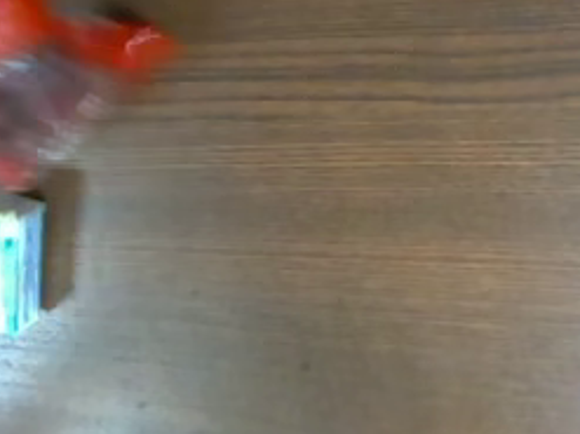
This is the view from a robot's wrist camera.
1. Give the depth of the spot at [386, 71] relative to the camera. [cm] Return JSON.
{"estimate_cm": 33.0}
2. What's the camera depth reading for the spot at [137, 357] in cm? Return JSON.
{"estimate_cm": 42.7}
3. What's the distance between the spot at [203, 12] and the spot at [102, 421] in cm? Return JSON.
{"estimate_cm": 24.8}
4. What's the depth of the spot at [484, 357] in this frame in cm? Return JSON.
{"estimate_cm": 35.9}
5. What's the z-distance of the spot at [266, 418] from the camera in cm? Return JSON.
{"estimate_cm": 41.1}
